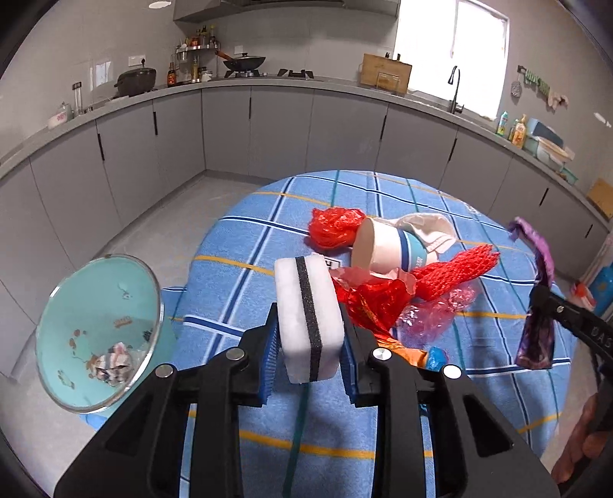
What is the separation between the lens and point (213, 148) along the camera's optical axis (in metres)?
1.547

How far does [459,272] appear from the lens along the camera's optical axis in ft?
0.665

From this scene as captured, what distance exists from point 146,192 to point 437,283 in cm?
151.8

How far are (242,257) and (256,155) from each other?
57.04 inches

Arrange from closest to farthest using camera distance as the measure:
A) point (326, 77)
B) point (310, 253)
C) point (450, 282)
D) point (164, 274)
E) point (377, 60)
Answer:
point (450, 282) → point (310, 253) → point (164, 274) → point (377, 60) → point (326, 77)

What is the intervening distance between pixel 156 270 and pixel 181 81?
1.718 meters

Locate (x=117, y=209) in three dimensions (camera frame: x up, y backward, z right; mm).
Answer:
(235, -980, -1040)

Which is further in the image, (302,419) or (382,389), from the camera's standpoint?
(302,419)

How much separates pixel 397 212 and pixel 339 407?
12.78 inches

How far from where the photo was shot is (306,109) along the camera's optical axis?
1.218m

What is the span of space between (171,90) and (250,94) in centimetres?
51.1

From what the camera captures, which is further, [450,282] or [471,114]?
[471,114]

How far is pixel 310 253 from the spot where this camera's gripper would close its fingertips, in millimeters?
153

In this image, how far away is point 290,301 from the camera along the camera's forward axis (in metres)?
0.101

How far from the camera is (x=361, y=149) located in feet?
4.228

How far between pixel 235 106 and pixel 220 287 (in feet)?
4.989

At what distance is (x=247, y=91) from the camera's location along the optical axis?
121.1cm

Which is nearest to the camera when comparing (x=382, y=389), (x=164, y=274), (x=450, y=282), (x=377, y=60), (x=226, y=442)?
(x=226, y=442)

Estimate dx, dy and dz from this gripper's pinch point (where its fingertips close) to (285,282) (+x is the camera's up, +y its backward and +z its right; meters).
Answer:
(0.021, 0.022, -0.010)

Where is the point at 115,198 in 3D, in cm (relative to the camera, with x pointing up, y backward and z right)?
(29.1, -93.7, -102.9)

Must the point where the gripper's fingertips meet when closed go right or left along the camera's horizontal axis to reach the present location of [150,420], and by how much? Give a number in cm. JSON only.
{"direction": "left", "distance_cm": 4.3}

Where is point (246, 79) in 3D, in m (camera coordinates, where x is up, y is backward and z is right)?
(1.071, -1.145, -0.376)

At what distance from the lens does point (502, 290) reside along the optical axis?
0.262 m

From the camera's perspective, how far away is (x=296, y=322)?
0.095 m

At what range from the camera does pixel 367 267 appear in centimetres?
22.3

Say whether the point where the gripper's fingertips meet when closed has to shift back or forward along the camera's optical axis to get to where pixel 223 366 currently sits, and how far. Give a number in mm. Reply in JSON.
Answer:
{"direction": "back", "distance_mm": 61}

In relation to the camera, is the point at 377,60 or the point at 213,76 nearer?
the point at 377,60
